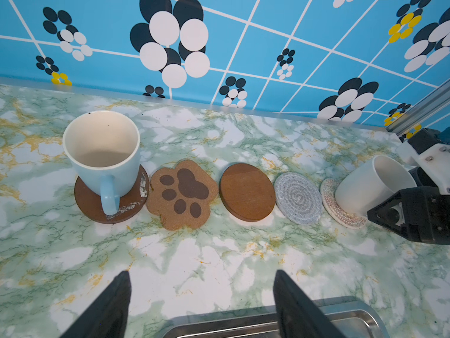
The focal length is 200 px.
1. After a horizontal flip (left swapped with right), which half of the image would the light blue cup at (x=100, y=139) be in, right or left? Return JSON.
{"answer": "right"}
2. Which side of the white mug at (x=360, y=184), left or right, should a spoon go if it must sit between the white mug at (x=360, y=184) and the brown disc at (x=245, y=186) in the picture? Return JSON.
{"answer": "left"}
3. Numbering the items starting from the image's right edge, which gets number 1, the brown disc at (x=245, y=186) or the white mug at (x=360, y=184)? Return JSON.
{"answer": "the white mug"}
